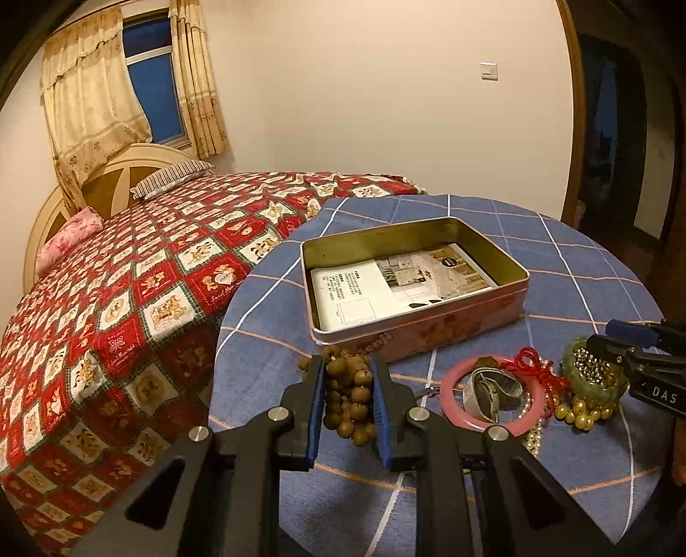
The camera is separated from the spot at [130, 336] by 10.8 inches.
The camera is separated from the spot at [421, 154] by 52.7 inches.
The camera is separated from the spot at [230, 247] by 16.4 inches.
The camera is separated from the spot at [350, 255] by 12.5 inches.
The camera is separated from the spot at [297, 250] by 14.2 inches.
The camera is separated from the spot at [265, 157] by 87.8 inches.
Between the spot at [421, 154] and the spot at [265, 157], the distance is 63.0 inches.
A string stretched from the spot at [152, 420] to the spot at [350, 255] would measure 15.8 inches.
